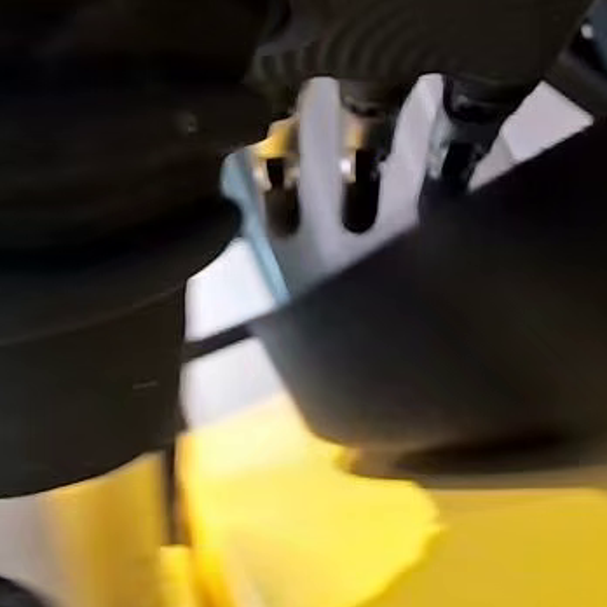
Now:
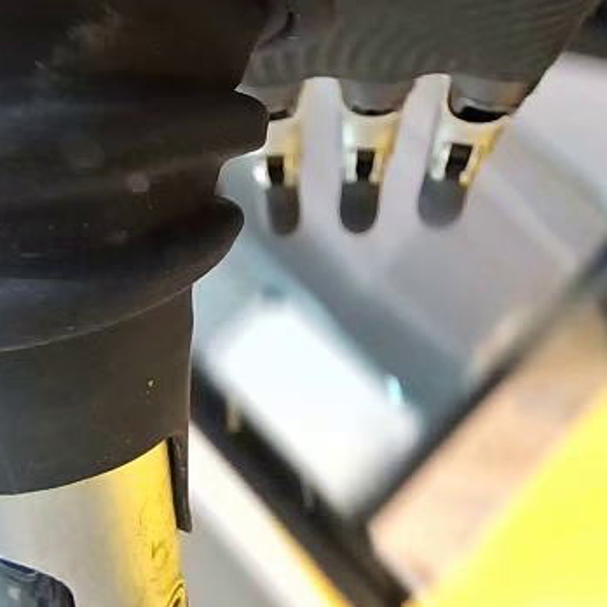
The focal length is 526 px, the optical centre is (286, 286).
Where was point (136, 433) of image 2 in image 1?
on the gripper
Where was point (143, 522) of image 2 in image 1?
on the gripper
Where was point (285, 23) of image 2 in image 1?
on the gripper
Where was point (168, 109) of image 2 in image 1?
on the gripper
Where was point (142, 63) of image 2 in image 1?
on the gripper
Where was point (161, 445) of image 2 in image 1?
on the gripper
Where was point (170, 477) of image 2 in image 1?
on the gripper
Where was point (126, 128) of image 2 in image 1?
on the gripper
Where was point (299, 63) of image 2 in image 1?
on the gripper
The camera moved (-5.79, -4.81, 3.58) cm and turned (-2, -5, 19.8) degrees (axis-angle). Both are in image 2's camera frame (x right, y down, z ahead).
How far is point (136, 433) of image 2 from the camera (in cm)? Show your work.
Same point in image 1: it moves with the camera, so can't triangulate
Estimated depth ≈ 6.9 cm
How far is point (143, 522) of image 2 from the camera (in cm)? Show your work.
Same point in image 1: it moves with the camera, so can't triangulate
Estimated depth ≈ 7.5 cm
